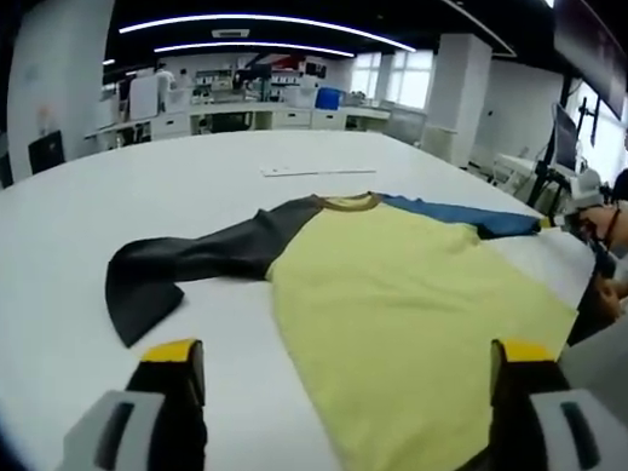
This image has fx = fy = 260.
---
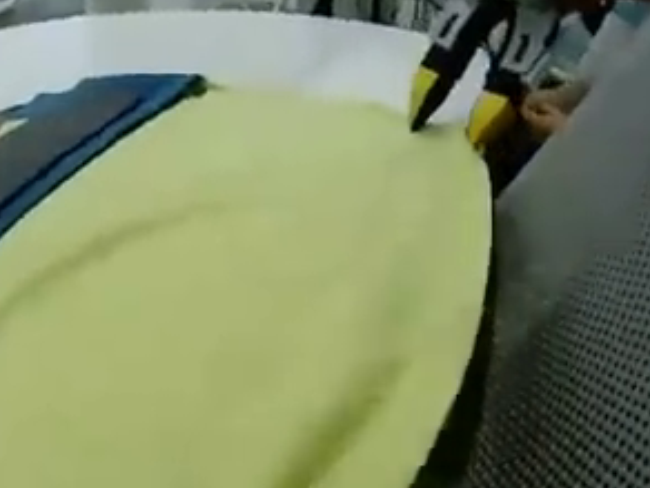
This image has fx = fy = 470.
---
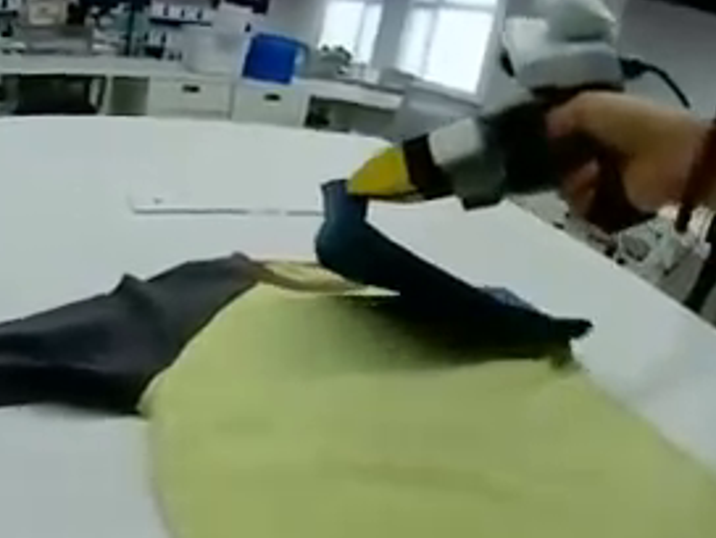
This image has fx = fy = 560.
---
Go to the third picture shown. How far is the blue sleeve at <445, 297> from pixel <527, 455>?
~145mm
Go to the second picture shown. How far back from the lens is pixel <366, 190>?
That's 271mm.
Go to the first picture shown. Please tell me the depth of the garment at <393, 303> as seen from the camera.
Around 259mm.
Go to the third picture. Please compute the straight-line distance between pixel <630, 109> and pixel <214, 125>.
Approximately 987mm.
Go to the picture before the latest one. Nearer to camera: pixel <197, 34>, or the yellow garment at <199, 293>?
The yellow garment at <199, 293>.
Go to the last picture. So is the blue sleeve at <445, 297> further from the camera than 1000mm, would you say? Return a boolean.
False
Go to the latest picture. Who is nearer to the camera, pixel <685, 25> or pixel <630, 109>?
Pixel <630, 109> is in front.
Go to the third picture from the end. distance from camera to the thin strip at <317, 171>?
Maybe 617mm.
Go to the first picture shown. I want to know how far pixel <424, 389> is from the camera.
Depth: 171mm.
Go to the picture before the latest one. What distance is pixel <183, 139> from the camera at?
Estimated at 309mm.
